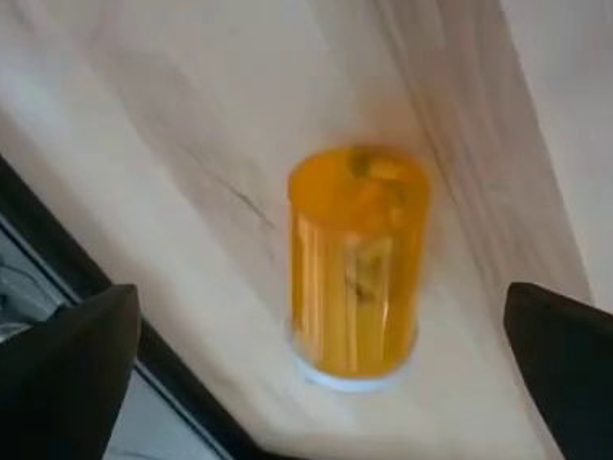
Compute the depth of the spot at (241,397) in camera coordinates. (Unit: inches) No need to be exact.
approx. 13 in
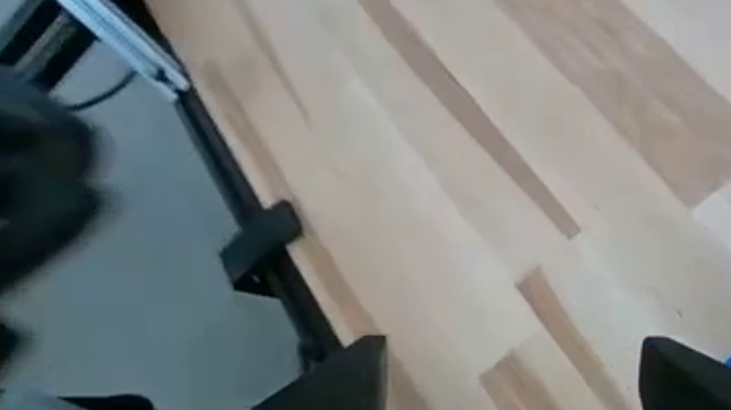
Compute the depth of the spot at (700,2) in camera coordinates. (Unit: inches) No need to be exact.
approx. 12 in
